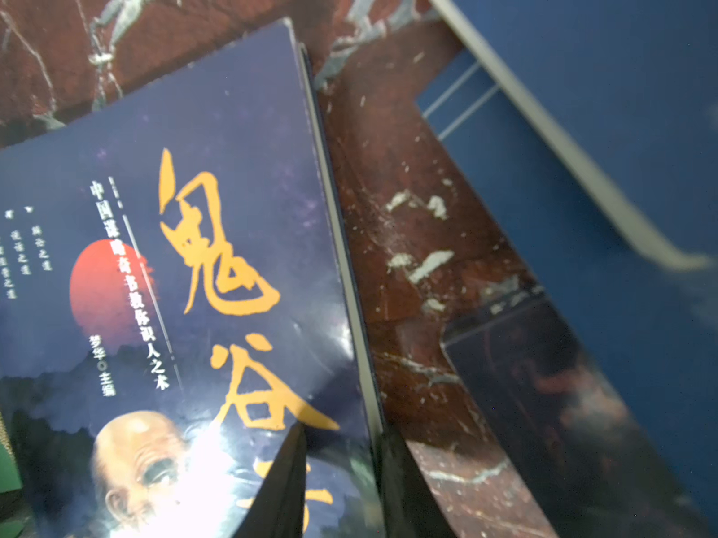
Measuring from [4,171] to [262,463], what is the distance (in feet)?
0.400

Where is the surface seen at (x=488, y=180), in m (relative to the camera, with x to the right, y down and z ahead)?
(0.024, -0.015, 0.057)

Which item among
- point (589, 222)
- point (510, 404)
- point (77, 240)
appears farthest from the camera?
point (77, 240)

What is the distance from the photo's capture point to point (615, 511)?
2.75 inches

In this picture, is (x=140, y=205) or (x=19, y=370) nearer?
(x=140, y=205)

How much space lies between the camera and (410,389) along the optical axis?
0.309 ft

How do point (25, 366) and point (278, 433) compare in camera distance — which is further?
point (25, 366)

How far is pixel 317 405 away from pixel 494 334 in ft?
0.157

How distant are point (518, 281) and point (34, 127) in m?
0.176

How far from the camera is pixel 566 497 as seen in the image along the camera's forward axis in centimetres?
7.2

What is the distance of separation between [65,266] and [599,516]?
0.531ft

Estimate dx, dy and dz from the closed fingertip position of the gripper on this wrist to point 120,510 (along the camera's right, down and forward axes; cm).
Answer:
(-8.5, 3.6, 1.4)

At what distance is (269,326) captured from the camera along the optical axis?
8.0cm

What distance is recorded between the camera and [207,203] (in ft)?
0.254

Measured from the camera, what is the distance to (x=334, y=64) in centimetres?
7.3

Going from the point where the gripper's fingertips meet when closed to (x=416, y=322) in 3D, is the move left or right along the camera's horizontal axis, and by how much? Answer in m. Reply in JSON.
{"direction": "right", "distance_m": 0.021}

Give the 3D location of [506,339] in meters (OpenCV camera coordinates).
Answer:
(0.032, 0.014, 0.068)

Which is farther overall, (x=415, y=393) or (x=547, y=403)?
(x=415, y=393)

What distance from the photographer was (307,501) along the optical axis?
0.091 metres

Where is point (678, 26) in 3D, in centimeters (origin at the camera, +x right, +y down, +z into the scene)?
(3.7, -2.6, 3.7)

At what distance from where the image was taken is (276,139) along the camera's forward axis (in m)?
0.069

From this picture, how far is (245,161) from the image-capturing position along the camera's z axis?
72 millimetres

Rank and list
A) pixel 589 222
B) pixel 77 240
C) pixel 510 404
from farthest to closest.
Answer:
1. pixel 77 240
2. pixel 510 404
3. pixel 589 222

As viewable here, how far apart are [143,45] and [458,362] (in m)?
0.121

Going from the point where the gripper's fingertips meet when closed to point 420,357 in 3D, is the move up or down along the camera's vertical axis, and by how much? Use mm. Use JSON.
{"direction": "up", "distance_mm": 25}

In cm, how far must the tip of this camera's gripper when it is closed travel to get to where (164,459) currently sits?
6.3

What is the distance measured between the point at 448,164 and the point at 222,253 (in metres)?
0.061
